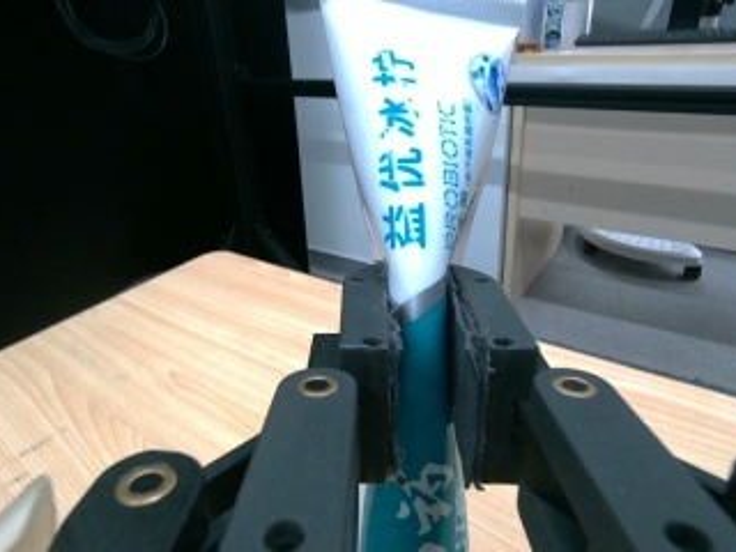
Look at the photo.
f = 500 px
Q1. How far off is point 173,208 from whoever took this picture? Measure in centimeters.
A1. 143.0 cm.

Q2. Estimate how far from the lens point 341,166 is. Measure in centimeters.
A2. 155.8 cm.

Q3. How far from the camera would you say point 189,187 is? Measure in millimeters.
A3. 1451 mm.

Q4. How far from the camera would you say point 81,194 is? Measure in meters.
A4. 1.221 m.

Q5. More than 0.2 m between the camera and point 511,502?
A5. Yep.

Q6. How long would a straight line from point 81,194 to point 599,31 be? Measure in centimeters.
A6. 148.7 cm.

